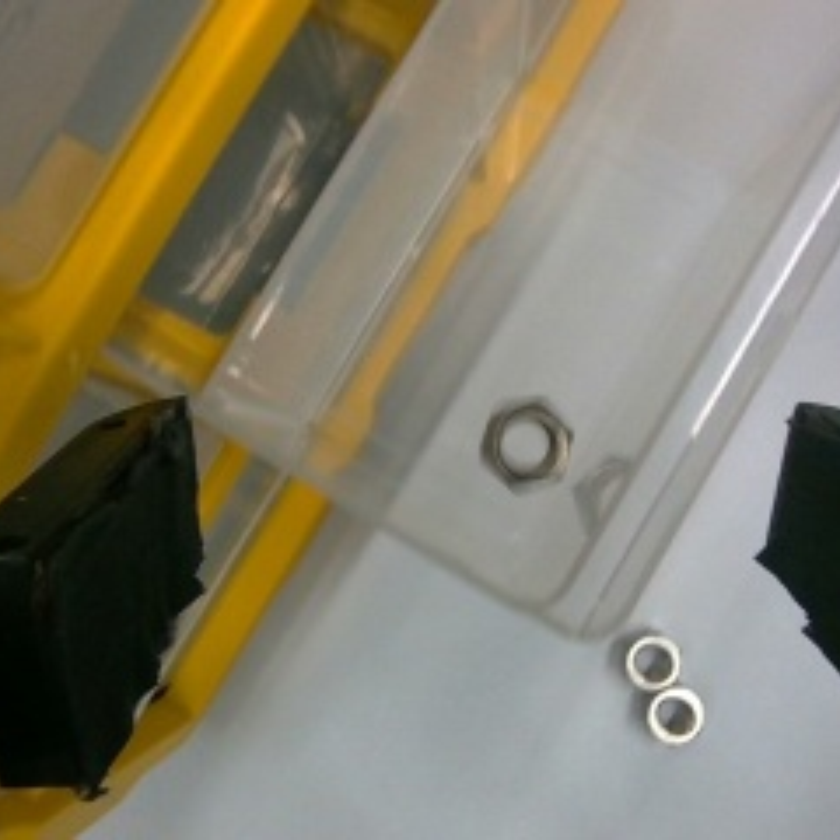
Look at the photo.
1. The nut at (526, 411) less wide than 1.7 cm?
No.
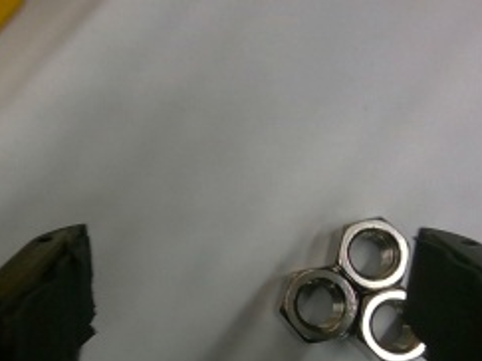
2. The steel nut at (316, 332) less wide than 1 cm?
No.
